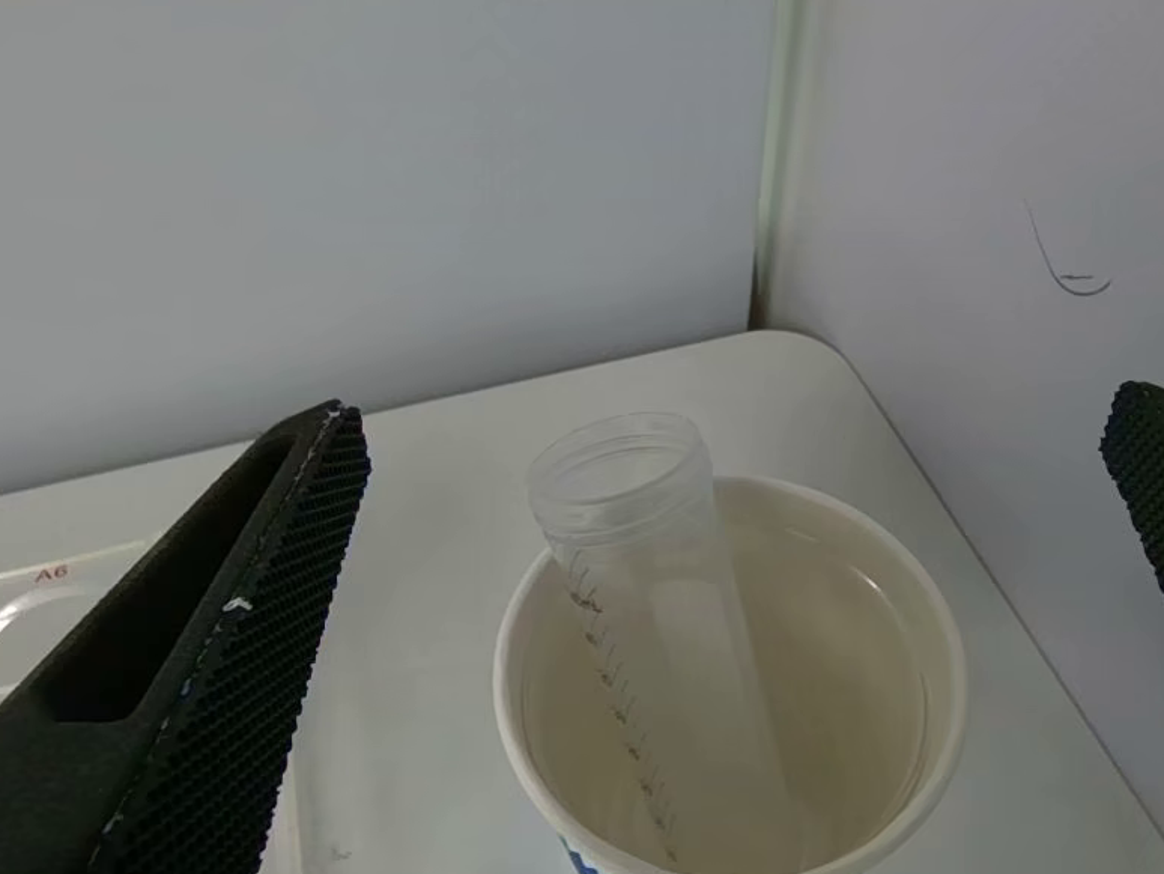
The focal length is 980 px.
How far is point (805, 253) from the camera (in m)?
0.34
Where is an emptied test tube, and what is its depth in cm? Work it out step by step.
Position in the image: (653, 614)
Opposite edges: (596, 672), (747, 634)
Apparent span = sqrt((747 - 596)**2 + (672 - 634)**2) = 156 px
True span ~ 2.7 cm
Depth = focal length * true span / apparent span = 980 * 2.7 / 156 = 17.0 cm
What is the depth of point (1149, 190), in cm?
18.5
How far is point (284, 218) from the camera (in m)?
0.29
